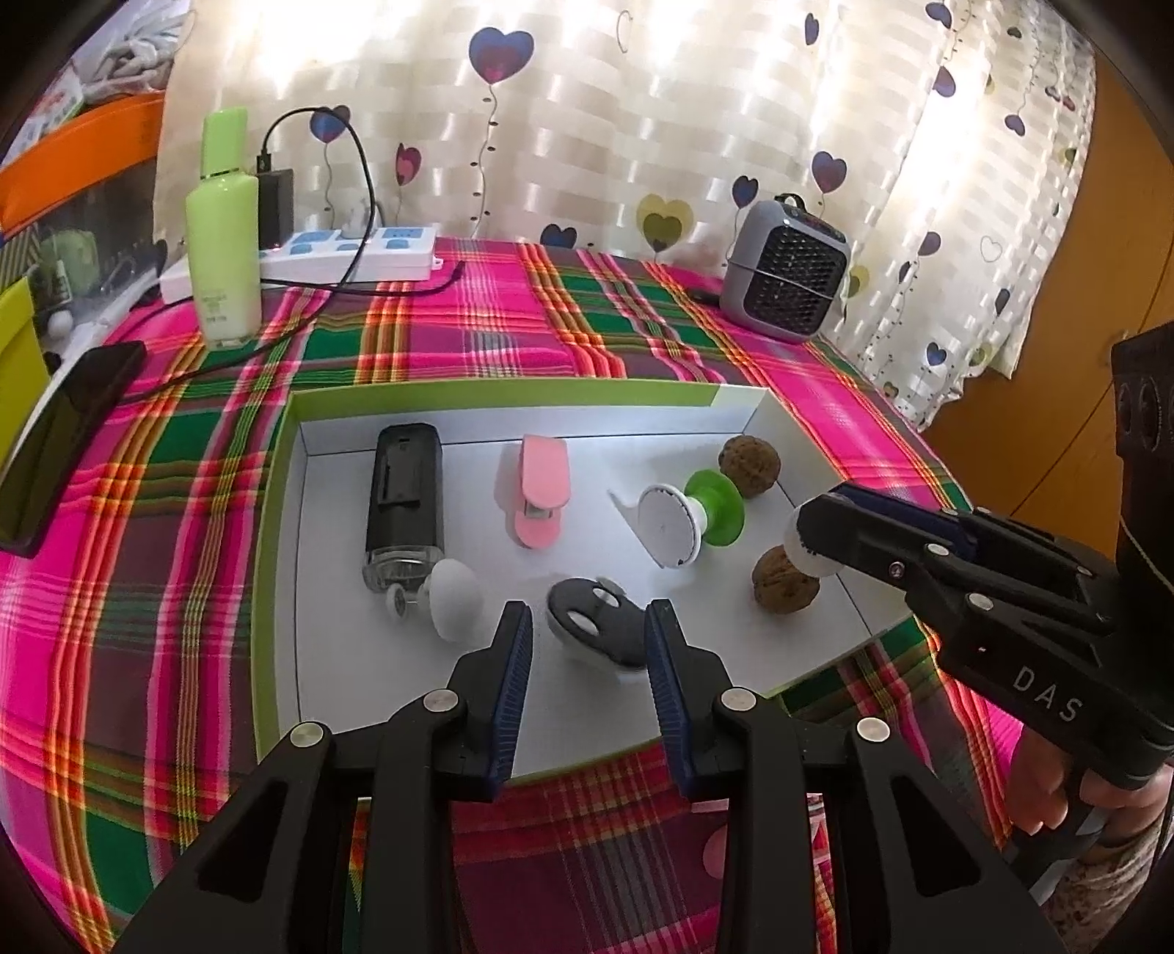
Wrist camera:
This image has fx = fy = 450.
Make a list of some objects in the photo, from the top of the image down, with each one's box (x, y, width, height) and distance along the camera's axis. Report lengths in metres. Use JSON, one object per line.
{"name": "black power adapter", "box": [258, 162, 36, 87], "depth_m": 0.224}
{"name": "small gray heater", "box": [720, 194, 130, 148], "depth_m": 0.344}
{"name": "white power strip", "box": [160, 227, 282, 77], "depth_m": 0.286}
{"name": "black plastic device", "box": [363, 423, 81, 169], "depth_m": 0.138}
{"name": "pink plastic clip", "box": [514, 434, 57, 115], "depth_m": 0.162}
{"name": "green and white knob", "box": [636, 469, 109, 100], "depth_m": 0.169}

